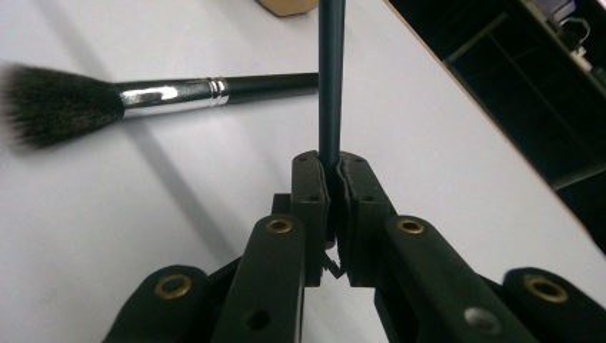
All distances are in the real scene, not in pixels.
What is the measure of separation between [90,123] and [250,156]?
0.202ft

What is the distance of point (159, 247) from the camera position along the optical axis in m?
0.10

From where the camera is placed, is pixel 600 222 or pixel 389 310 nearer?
pixel 389 310

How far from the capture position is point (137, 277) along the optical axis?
0.09 metres

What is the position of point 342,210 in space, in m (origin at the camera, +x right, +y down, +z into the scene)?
(0.011, 0.011, 0.086)

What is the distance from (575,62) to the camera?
84.9cm

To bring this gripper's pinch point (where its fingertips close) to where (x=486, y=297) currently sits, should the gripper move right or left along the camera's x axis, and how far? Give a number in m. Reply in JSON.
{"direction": "right", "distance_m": 0.021}

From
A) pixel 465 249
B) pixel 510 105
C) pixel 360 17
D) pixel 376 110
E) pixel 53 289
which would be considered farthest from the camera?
pixel 510 105

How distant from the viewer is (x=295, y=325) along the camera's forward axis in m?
0.05

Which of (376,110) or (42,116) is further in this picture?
(376,110)

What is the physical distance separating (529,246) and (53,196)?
30.6 centimetres

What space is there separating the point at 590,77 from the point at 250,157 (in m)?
1.12

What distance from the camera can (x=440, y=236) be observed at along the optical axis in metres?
0.07

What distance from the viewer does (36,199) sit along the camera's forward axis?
0.09 metres

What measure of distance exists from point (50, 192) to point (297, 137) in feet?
0.35

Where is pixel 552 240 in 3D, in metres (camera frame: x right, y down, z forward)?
(0.227, 0.063, 0.280)

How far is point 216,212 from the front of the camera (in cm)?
11.9

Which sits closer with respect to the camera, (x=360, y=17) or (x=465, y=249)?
(x=465, y=249)

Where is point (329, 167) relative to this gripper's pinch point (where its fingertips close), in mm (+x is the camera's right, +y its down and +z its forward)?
(0, -8, -13)

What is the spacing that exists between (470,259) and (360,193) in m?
0.16

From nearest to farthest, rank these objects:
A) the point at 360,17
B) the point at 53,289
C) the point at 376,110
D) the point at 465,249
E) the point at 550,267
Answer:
the point at 53,289
the point at 465,249
the point at 376,110
the point at 550,267
the point at 360,17

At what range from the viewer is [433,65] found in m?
0.35

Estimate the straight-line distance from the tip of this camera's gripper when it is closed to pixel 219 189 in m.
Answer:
0.04

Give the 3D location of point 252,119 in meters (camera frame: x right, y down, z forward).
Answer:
(-0.025, -0.025, 0.153)

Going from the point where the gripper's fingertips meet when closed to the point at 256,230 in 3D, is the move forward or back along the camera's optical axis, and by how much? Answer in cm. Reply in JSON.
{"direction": "back", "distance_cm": 4.4}

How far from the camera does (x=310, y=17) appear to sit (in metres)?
0.24

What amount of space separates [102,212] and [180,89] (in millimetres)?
55
